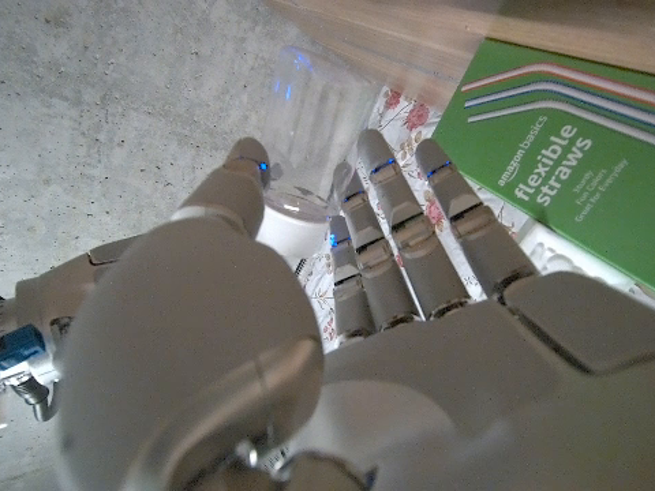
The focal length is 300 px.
Relative to the camera, the green straw box at (616, 172) sits at a depth of 13.7 centimeters.
Relative to the camera, the spot at pixel (472, 96) sits at a depth of 19.8 centimeters.
The spot at pixel (26, 253) is at a depth of 67.0 centimeters.
Looking at the spot at pixel (543, 127) and the spot at pixel (392, 146), the camera sits closer to the spot at pixel (543, 127).
